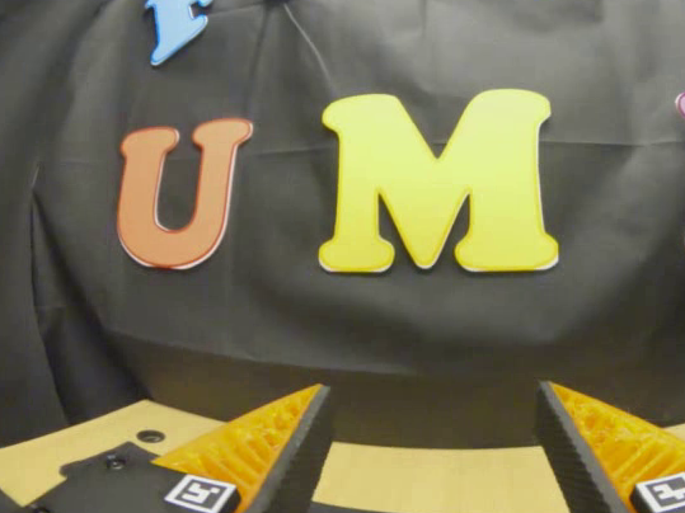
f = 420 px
Question: How far away from the viewer does the spot at pixel <163, 250> sit?
Answer: 74.0 cm or so.

Question: How far off is the spot at pixel <347, 277> from whoever took this picture?
Answer: Approximately 65.0 cm.

Question: Range to the spot at pixel <158, 92>?
Answer: I'd say 75.5 cm.

